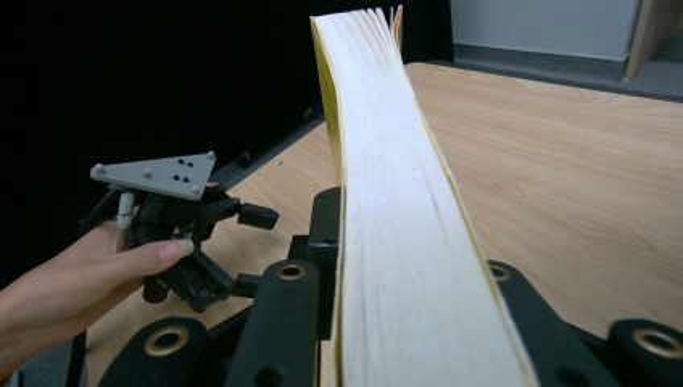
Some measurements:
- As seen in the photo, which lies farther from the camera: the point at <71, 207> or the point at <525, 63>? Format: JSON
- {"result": "point at <525, 63>"}
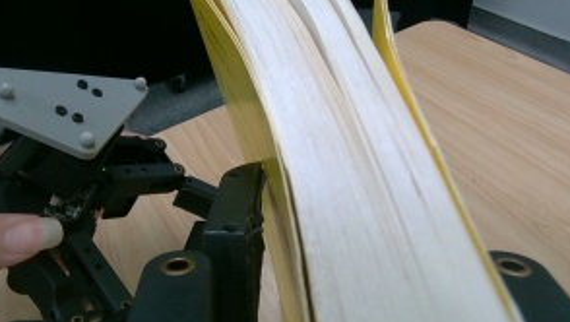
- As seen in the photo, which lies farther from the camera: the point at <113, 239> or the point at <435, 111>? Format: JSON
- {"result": "point at <435, 111>"}
